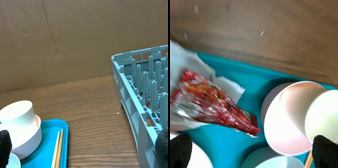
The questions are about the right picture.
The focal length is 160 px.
Q1. How far is the red-and-white wrapper at (x=212, y=102) from where the picture was taken?
Options: 0.20 metres | 0.07 metres | 0.12 metres
A1. 0.20 metres

Q2. Along the approach direction, how far must the gripper still advance to reach the cup at (x=330, y=117)?
Options: 0.09 metres | 0.01 metres | 0.05 metres | 0.03 metres
A2. 0.09 metres

Q3. Please say whether the red-and-white wrapper at (x=212, y=102) lies to the right of the robot's hand.
Options: Yes | No
A3. No

Q4. Tell me whether the cup at (x=330, y=117) sits left of the fingers.
Options: Yes | No
A4. No

